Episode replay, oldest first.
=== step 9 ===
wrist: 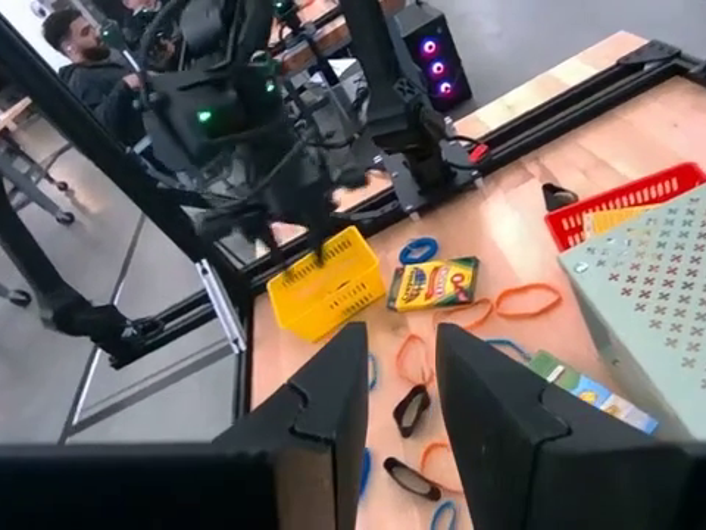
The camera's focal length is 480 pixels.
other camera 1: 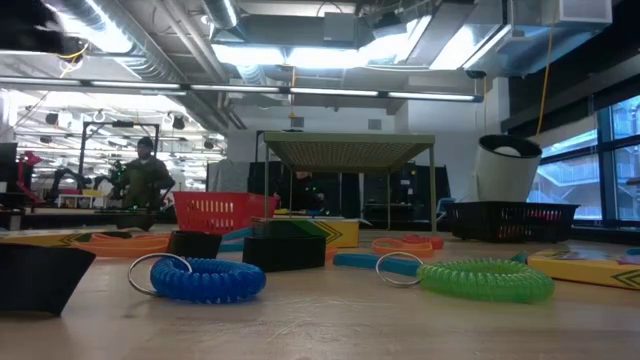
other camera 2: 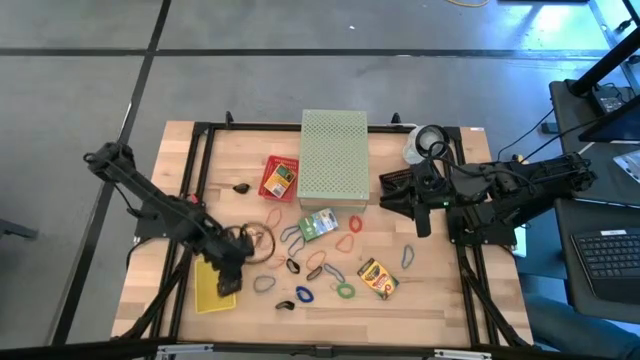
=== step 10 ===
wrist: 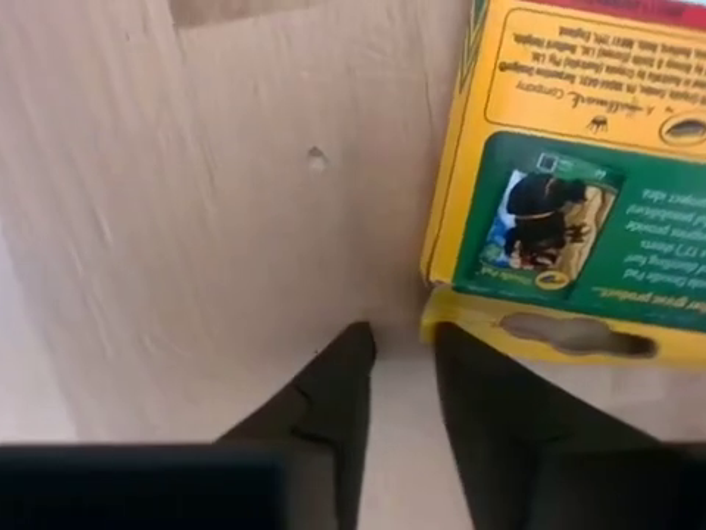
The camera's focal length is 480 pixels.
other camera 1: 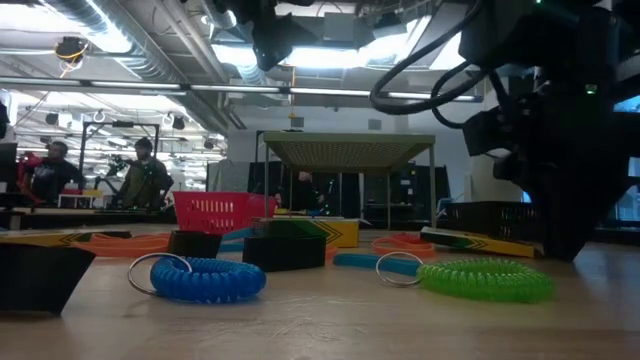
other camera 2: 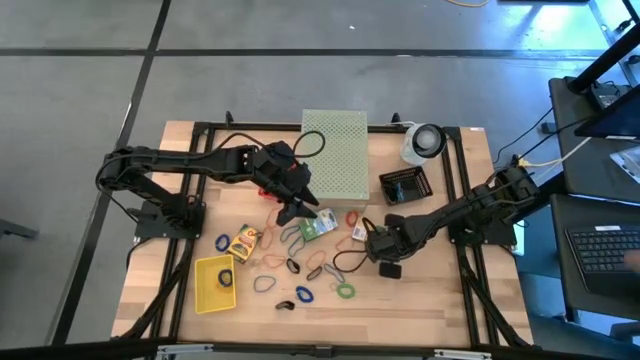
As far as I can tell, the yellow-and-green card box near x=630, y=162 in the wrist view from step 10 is 8.1 centimeters from the camera.
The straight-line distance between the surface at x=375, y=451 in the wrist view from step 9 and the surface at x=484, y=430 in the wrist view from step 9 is 44.6 centimeters.
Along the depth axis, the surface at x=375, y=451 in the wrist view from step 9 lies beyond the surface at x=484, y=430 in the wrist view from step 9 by 41.5 centimeters.
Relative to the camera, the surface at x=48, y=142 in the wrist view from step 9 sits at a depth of 484.2 centimeters.
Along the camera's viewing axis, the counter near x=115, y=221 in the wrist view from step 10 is 9.5 centimeters out.
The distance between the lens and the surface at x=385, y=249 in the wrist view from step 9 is 71.1 centimeters.
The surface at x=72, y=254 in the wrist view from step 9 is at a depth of 400.3 centimeters.
